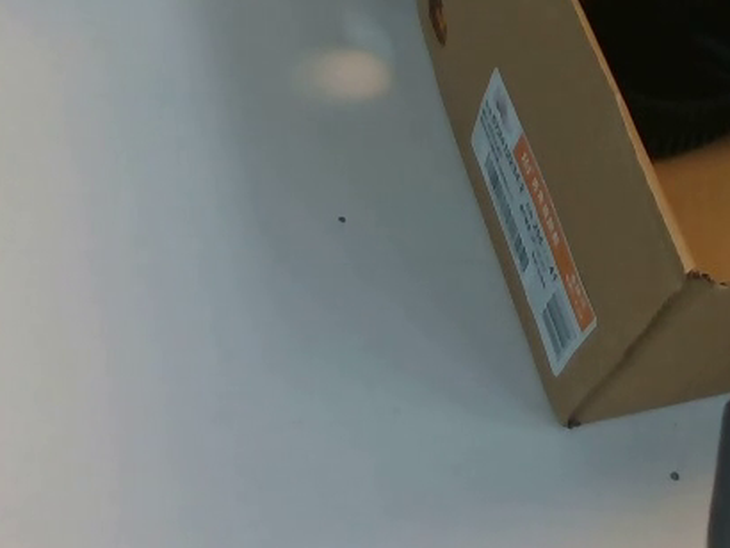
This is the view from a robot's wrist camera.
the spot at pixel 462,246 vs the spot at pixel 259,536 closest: spot at pixel 259,536
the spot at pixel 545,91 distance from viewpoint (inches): 13.8
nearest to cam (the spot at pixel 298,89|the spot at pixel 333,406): spot at pixel 333,406
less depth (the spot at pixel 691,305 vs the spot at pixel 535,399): spot at pixel 691,305
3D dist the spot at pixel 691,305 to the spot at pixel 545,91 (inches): 3.9
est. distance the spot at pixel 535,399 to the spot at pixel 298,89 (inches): 6.5
